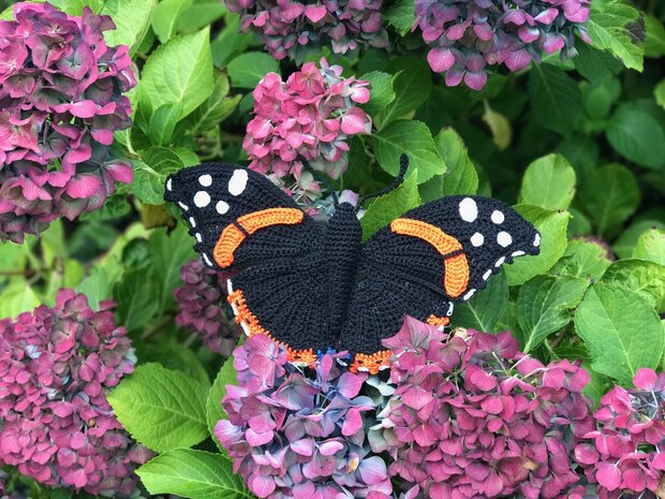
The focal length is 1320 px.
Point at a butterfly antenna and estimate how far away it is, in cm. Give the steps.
Location: (395, 184)
Edges: (357, 208), (408, 163)
Size in the image = √((408 - 357)² + (208 - 163)²) = 68 px
Physical size ≈ 5.6 cm
Distance = focal length × physical size / size in the image = 1320 × 5.6 / 68 = 108.7 cm
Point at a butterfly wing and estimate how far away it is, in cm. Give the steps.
Location: (430, 265)
Edges: (342, 332), (512, 209)
Size in the image = √((512 - 342)² + (332 - 209)²) = 210 px
Physical size ≈ 16.2 cm
Distance = focal length × physical size / size in the image = 1320 × 16.2 / 210 = 101.8 cm
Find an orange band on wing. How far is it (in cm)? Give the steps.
Location: (251, 228)
Edges: (212, 252), (296, 208)
Size in the image = √((296 - 212)² + (252 - 208)²) = 95 px
Physical size ≈ 7.5 cm
Distance = focal length × physical size / size in the image = 1320 × 7.5 / 95 = 104.2 cm
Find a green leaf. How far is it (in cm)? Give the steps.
Location: (161, 408)
Edges: (116, 387), (207, 429)
Size in the image = √((207 - 116)² + (429 - 387)²) = 100 px
Physical size ≈ 8.9 cm
Distance = focal length × physical size / size in the image = 1320 × 8.9 / 100 = 117.5 cm
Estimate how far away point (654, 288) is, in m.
1.115
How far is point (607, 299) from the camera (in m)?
1.049
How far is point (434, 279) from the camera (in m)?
1.028
